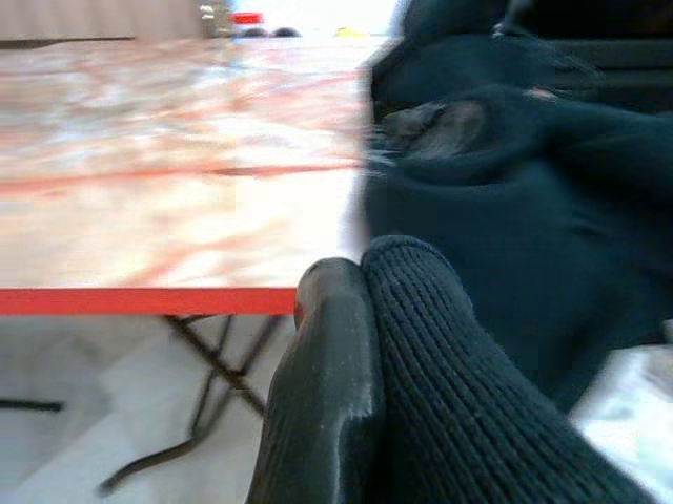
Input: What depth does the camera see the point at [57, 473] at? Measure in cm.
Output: 81 cm.
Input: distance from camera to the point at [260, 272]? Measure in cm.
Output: 19 cm.
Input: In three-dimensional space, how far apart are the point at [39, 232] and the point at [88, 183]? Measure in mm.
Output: 63 mm.
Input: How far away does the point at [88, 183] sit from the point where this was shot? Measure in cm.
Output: 29 cm.
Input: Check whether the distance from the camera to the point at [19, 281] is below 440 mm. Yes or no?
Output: Yes.
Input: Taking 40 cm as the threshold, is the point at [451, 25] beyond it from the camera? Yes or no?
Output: No.
